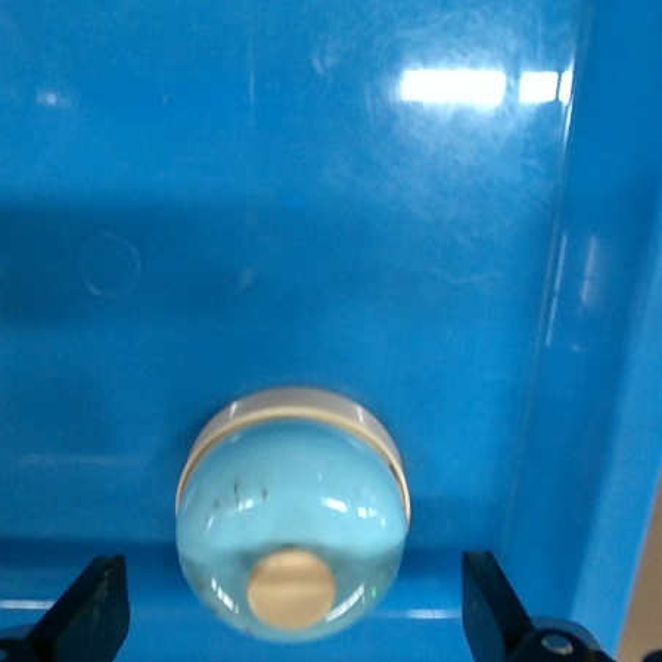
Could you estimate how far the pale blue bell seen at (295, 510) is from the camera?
about 12.7 cm
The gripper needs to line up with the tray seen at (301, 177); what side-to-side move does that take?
right by 0.3 cm
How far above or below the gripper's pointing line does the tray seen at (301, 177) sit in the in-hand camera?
up by 10.6 cm
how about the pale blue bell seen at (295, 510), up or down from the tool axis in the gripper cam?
up
